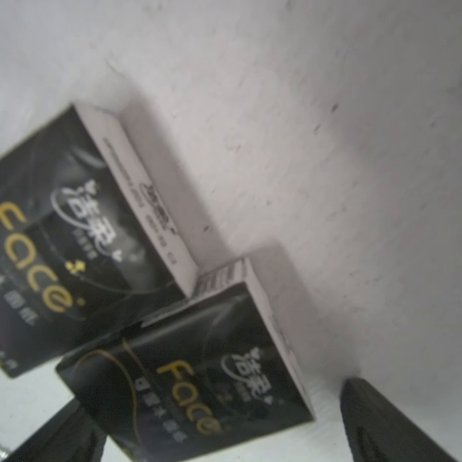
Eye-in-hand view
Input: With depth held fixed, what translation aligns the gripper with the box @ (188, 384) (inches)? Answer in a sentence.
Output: Move the gripper 0.4 in to the left and 1.0 in up.
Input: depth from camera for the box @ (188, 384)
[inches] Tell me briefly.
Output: 2.7 in, roughly.
